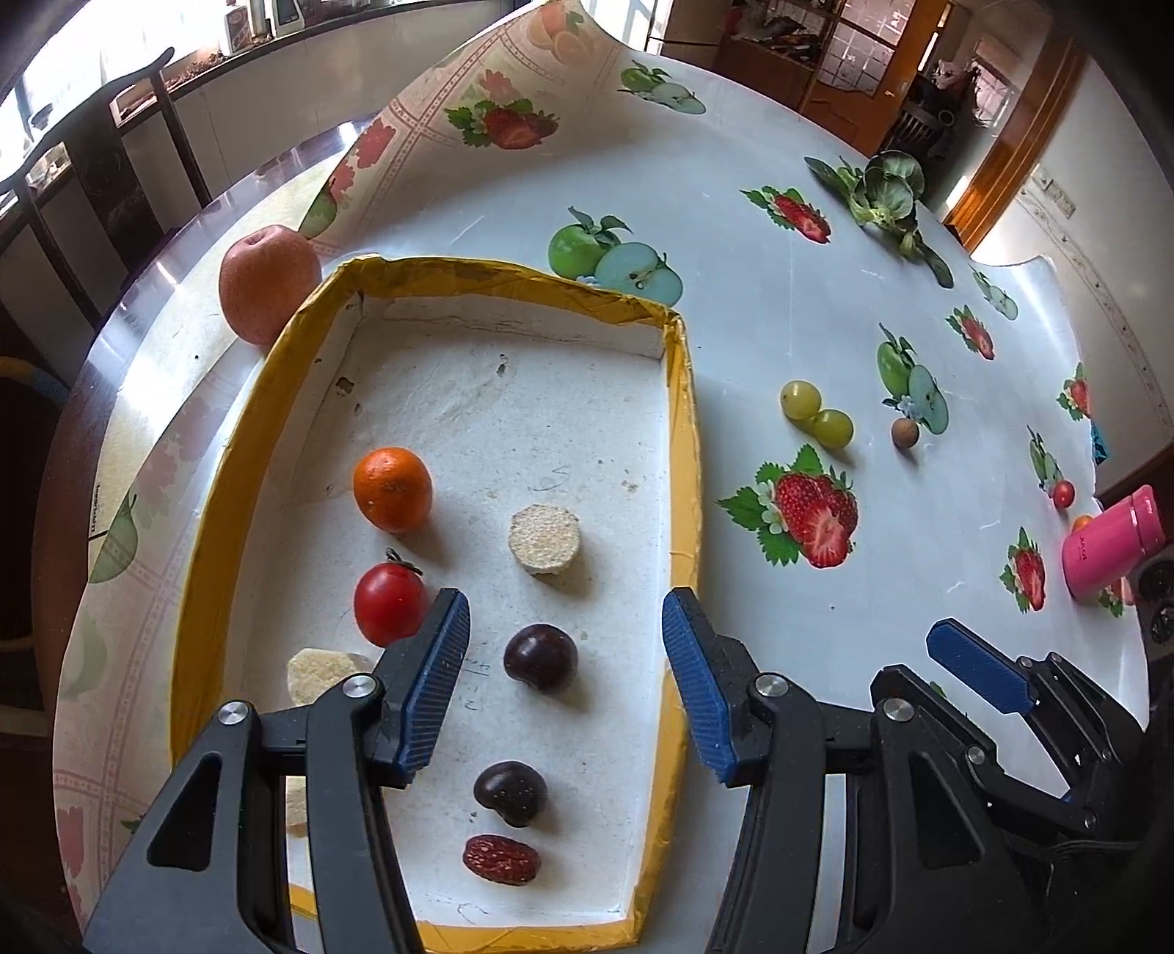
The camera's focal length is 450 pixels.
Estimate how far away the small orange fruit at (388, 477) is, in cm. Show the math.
Physical size ≈ 3.5 cm
Edge pixels: (379, 448), (407, 530)
Apparent size = √((407 − 379)² + (530 − 448)²) = 87 px
Depth = focal length × physical size / apparent size = 450 × 3.5 / 87 = 18.1 cm
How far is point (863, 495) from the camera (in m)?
0.23
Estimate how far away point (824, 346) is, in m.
0.27
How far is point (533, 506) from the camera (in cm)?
19.2
